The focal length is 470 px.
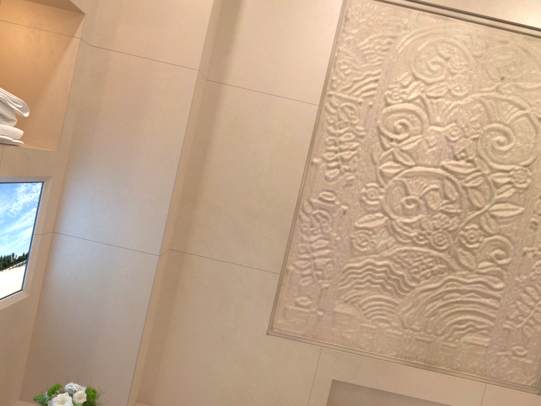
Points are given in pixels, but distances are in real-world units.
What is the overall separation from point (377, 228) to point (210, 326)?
732 mm

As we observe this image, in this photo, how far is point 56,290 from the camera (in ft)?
5.27

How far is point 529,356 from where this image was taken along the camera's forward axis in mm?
1792

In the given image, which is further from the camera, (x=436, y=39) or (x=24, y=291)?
(x=436, y=39)

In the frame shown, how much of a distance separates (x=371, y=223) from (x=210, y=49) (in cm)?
86

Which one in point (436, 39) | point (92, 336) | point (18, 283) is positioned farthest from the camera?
point (436, 39)

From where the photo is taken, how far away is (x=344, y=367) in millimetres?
1770

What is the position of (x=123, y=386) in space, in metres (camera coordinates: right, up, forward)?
(-0.51, -0.64, 1.62)

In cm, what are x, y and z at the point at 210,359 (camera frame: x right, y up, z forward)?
(-23, -59, 177)

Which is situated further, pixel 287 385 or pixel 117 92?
pixel 287 385

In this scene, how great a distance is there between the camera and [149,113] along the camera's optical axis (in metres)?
1.57

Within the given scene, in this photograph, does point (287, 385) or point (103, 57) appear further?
point (287, 385)

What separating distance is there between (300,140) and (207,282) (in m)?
0.63

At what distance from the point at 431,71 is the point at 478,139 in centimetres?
31

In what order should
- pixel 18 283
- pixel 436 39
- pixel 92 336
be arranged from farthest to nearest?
pixel 436 39
pixel 92 336
pixel 18 283

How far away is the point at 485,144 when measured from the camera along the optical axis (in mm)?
1751

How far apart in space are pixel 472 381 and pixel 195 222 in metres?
1.20

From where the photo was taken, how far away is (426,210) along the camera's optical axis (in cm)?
177

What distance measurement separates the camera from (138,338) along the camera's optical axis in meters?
1.61

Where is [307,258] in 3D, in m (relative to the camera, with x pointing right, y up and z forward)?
(0.14, -0.21, 1.77)

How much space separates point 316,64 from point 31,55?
37.4 inches

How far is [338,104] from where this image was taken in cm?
174

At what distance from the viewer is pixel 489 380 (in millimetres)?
1786
